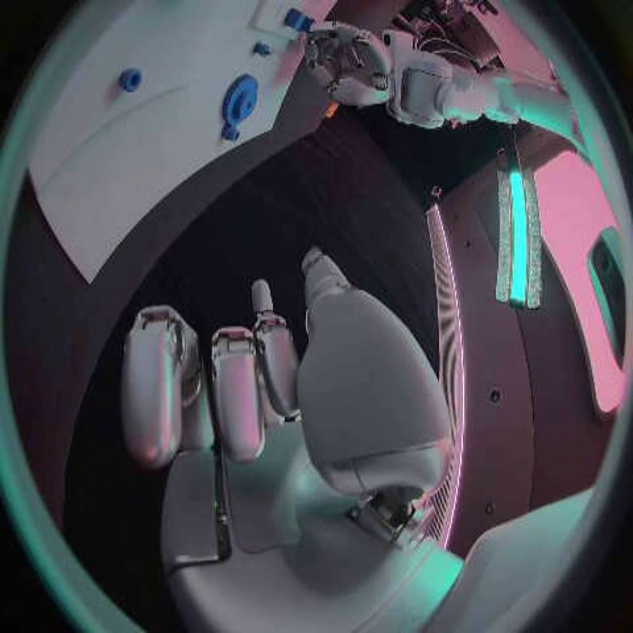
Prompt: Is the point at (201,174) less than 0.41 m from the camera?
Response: yes

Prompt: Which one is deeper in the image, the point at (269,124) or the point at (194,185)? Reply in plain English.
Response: I think the point at (269,124).

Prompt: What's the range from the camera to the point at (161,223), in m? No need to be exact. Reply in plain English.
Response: The depth is 0.18 m.

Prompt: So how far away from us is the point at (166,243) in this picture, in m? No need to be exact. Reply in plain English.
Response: Depth: 0.21 m.

